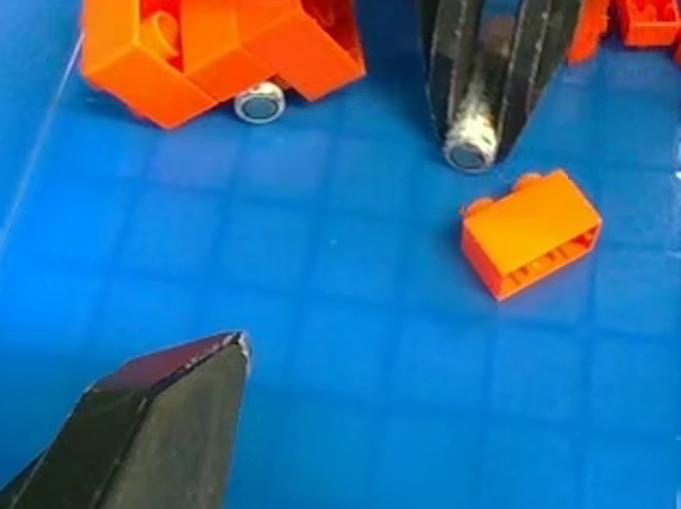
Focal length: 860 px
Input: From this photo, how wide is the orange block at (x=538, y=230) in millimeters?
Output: 23 millimeters wide.
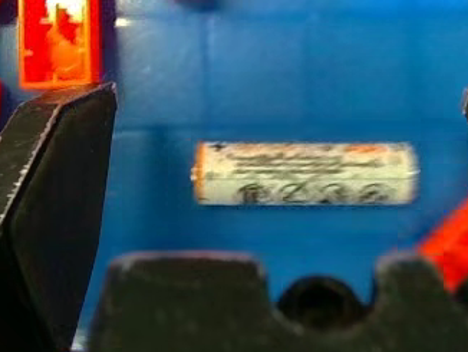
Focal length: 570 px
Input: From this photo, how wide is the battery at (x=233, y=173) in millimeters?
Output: 13 millimeters wide.
